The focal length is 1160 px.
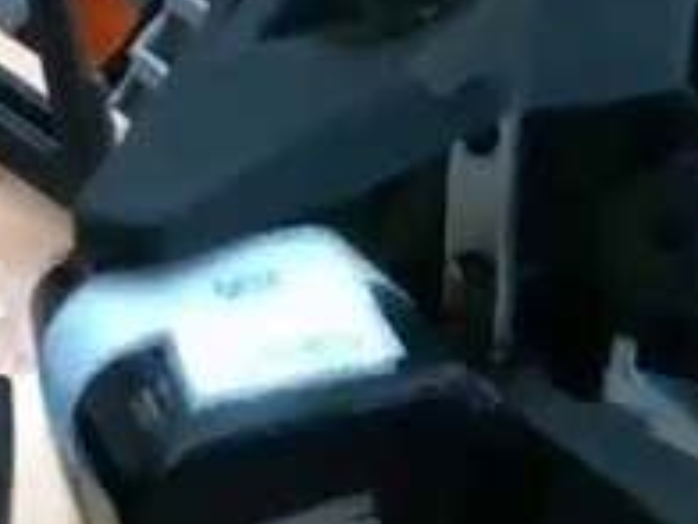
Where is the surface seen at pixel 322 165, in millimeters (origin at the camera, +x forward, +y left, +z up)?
(112, 3, 9)

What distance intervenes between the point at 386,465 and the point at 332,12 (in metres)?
0.073

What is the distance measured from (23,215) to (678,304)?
1.366ft

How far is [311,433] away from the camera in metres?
0.086

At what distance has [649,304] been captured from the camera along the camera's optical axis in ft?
0.558

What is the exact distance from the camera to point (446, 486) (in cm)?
9.2

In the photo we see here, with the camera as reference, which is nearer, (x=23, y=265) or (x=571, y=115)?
(x=571, y=115)

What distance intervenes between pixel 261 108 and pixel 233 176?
12mm

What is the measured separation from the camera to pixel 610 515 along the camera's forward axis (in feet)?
0.283

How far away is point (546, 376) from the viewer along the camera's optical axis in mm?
176

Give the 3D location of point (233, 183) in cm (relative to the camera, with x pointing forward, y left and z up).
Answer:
(10.5, 1.1, 0.7)

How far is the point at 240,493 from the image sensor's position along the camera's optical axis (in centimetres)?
8.6

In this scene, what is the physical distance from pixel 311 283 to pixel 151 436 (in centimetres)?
2.1

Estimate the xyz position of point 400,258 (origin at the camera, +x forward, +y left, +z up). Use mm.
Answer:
(173, -7, 1)

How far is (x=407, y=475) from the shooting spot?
9.0 centimetres

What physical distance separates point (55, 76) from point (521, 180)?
43.1cm

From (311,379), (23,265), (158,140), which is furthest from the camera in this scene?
(23,265)

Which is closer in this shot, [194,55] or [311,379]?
[311,379]

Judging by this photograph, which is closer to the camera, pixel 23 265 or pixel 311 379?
pixel 311 379

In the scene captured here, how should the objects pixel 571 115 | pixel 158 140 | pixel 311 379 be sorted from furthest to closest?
pixel 571 115
pixel 158 140
pixel 311 379

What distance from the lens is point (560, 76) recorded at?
13.5 cm

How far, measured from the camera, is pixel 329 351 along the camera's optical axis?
92 millimetres

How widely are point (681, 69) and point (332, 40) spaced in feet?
0.130
